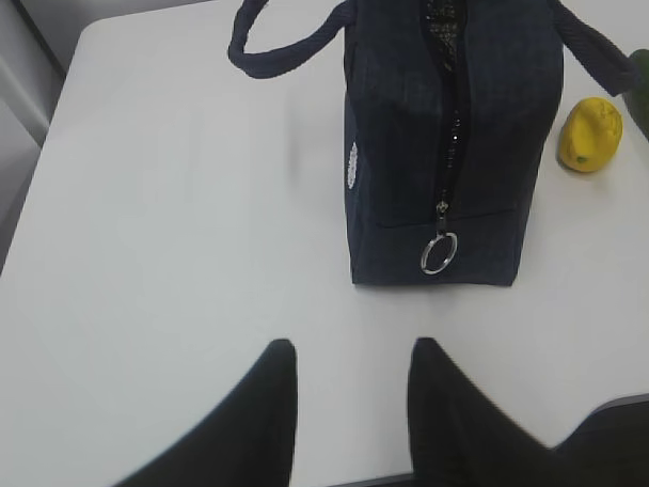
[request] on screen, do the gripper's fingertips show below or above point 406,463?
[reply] above
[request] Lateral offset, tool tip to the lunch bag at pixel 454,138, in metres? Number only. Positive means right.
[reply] 0.056
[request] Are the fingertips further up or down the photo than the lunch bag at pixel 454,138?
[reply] down
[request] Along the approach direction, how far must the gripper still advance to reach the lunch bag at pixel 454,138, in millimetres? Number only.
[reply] 184
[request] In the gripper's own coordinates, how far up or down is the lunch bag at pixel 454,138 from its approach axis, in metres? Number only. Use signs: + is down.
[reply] -0.025
